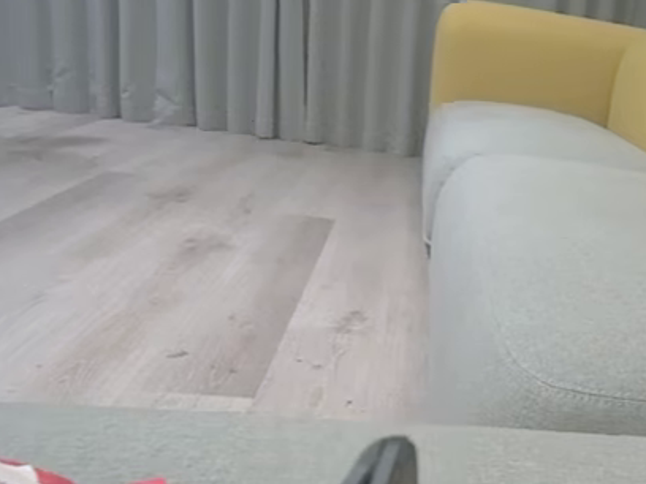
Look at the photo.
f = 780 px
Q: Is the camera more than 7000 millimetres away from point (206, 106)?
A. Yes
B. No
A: B. No
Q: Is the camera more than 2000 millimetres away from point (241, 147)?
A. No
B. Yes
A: B. Yes
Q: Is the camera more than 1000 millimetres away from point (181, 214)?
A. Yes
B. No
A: A. Yes
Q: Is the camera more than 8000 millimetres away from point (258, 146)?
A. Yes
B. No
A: B. No
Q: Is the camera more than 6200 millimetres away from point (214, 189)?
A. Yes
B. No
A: B. No
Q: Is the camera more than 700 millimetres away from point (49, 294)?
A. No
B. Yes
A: B. Yes
